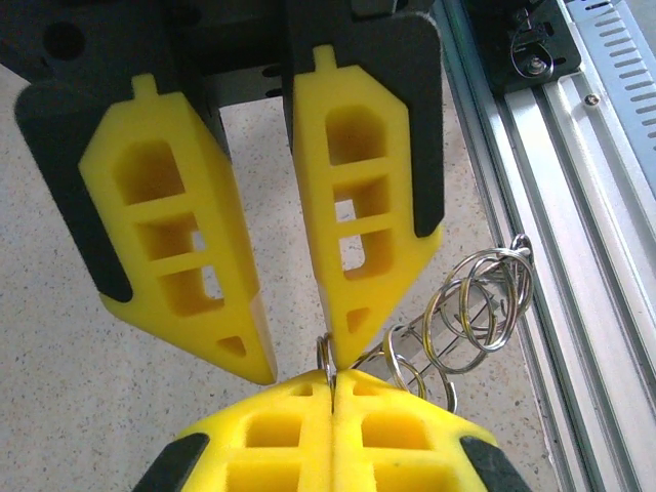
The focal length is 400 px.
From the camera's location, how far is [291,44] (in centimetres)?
6.6

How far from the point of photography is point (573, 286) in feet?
0.903

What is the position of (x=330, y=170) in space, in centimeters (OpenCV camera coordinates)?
(0.0, -1.4, 7.3)

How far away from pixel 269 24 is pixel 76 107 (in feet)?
0.135

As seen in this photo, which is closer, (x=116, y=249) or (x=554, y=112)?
(x=116, y=249)

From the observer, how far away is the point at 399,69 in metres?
0.069

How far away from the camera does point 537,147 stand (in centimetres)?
31.2

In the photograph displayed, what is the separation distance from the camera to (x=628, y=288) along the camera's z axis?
26.5cm

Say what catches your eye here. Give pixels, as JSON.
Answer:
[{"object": "springy wire coil", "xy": [409, 359]}]

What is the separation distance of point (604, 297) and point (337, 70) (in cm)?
28.0

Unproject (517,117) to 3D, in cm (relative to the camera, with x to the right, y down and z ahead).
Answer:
(15.5, -10.5, 32.4)

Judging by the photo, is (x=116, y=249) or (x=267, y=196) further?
(x=267, y=196)

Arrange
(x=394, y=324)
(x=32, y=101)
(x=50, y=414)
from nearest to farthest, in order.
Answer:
(x=32, y=101)
(x=394, y=324)
(x=50, y=414)

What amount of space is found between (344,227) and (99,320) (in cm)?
37.3

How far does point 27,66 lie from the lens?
7.8cm

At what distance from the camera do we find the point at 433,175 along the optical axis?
0.077 metres

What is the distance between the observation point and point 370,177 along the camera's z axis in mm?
76

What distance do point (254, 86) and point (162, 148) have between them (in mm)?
48
